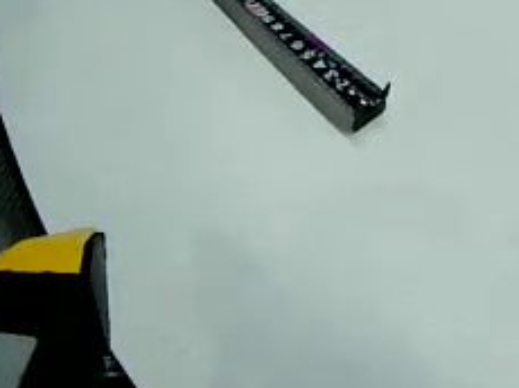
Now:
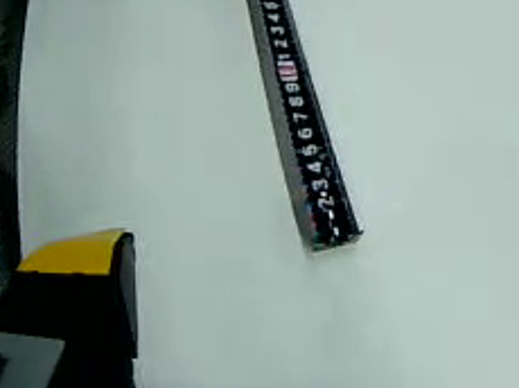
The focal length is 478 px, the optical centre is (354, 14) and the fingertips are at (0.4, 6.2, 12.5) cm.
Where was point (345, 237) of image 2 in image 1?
[375, 110]
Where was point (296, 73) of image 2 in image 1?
[265, 9]
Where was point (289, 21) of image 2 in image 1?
out of view
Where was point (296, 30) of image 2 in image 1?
out of view
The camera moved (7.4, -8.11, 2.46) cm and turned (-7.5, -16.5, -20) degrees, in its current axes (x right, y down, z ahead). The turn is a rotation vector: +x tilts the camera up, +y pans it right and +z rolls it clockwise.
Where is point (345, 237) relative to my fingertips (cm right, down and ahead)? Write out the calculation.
Match in image 1: (375, 110)
Lens distortion: too large to triangulate
Depth by eye ≈ 21.9 cm
Right of the camera ≈ -0.4 cm
Down from the camera ≈ 11.1 cm
Offset = (right, down, depth) - fingertips = (-0.4, 11.1, 21.9) - (0.4, 6.2, 12.5) = (-0.8, 4.9, 9.4) cm
Between the fingers? no
